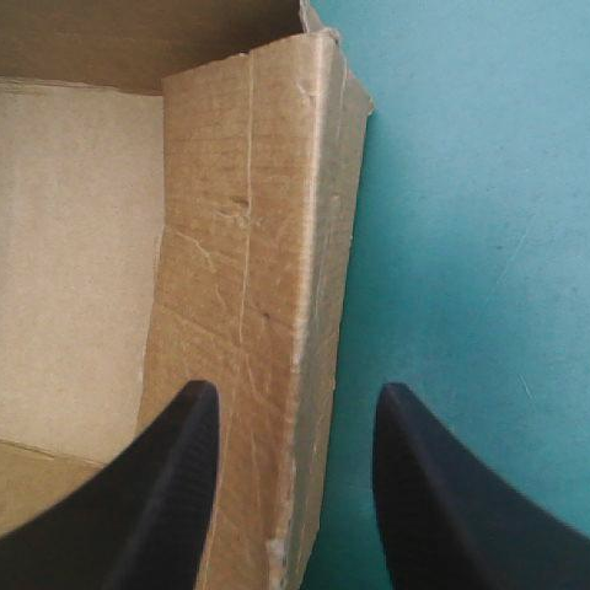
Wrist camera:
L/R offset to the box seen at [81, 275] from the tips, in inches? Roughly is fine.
Should be 4in left.
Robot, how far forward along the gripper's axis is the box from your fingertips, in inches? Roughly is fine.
About 7in along the axis.
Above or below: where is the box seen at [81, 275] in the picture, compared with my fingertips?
The box seen at [81, 275] appears above the fingertips in the picture.
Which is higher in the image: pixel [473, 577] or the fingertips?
In the image, the fingertips appear higher than pixel [473, 577].
